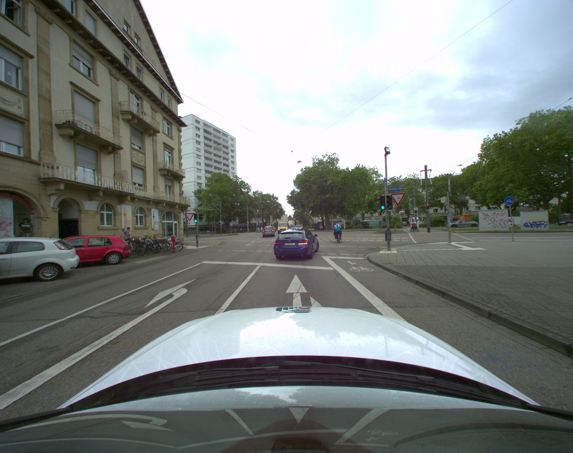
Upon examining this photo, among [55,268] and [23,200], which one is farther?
[23,200]

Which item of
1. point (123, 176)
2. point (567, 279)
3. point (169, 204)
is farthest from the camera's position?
point (169, 204)

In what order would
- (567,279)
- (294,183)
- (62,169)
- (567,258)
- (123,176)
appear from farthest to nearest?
(294,183)
(123,176)
(62,169)
(567,258)
(567,279)

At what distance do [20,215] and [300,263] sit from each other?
17.5 m

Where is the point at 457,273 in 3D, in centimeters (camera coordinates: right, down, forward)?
(444, 128, 572)

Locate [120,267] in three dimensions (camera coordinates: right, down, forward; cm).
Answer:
(-789, 194, 994)

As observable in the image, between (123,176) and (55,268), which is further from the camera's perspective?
(123,176)

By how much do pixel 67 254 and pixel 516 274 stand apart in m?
14.0

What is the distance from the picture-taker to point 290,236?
11530 millimetres

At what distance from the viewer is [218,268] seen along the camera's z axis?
870 centimetres

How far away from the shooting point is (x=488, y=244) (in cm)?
1250

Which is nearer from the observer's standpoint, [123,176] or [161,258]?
[161,258]

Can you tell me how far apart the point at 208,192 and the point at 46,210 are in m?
66.1

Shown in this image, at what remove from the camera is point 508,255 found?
8.00 m

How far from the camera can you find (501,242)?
13.5m

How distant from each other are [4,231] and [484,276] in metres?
20.3

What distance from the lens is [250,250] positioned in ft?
48.5

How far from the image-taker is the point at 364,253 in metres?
11.7

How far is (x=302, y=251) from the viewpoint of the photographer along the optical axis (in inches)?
374

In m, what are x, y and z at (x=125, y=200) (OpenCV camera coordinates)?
(-13.80, -2.08, 17.87)

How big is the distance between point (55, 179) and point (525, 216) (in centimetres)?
3581

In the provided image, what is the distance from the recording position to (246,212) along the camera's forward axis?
2880 inches

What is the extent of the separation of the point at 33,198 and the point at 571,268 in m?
22.7
